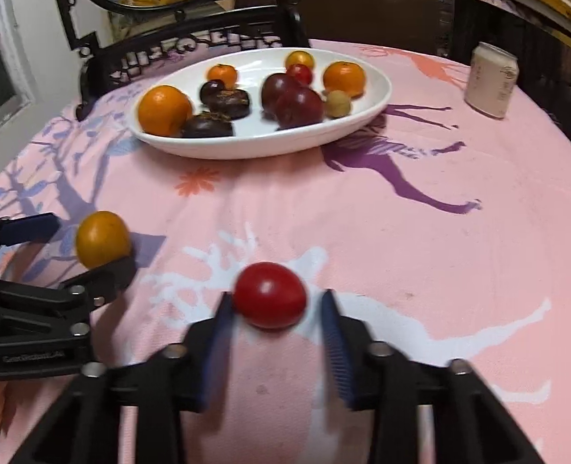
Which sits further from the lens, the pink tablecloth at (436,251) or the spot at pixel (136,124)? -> The spot at pixel (136,124).
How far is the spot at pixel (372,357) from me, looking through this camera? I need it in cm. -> 7.6 cm.
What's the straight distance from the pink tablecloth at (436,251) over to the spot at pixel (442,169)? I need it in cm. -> 8.1 cm.
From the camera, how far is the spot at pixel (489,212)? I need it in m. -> 0.154 m.
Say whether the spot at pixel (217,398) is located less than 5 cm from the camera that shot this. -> No.
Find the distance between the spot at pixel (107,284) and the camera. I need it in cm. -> 11.2 cm.
